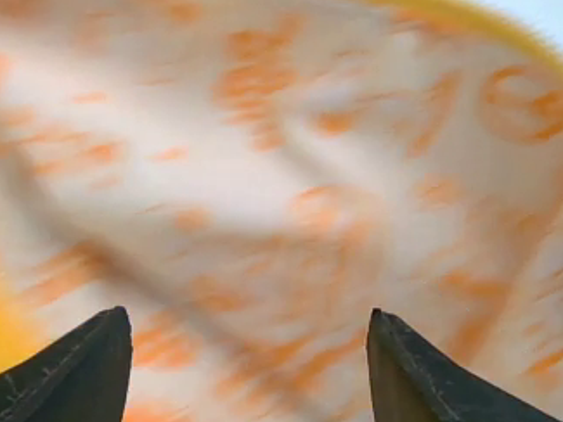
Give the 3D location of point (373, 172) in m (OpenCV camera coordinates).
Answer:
(0.036, -0.015, 0.271)

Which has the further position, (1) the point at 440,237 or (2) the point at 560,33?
(2) the point at 560,33

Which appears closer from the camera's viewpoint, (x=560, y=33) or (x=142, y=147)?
(x=142, y=147)

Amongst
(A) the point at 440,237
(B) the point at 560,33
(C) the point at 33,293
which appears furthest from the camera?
(B) the point at 560,33

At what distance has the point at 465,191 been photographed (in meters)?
0.255

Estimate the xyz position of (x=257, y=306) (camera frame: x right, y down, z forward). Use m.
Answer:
(-0.011, 0.043, 0.304)

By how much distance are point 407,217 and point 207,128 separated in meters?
0.091

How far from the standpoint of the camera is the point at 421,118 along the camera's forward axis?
254mm

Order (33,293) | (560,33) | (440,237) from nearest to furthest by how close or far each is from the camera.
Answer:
1. (440,237)
2. (33,293)
3. (560,33)

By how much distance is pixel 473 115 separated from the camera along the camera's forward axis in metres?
0.243

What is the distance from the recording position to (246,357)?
0.318m

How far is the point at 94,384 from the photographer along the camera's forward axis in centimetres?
11.9

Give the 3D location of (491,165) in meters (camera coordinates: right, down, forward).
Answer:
(0.076, -0.016, 0.246)

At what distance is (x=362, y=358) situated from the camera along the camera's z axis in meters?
0.314

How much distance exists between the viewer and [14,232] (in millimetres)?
303

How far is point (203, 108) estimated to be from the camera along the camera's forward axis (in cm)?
28.7

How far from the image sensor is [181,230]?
0.941 ft

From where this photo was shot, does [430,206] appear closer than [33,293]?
Yes

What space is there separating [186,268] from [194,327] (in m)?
0.036

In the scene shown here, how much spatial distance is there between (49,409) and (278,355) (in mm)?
224

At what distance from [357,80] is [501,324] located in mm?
106

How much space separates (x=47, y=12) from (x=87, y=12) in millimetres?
18

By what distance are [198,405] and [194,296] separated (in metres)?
0.057
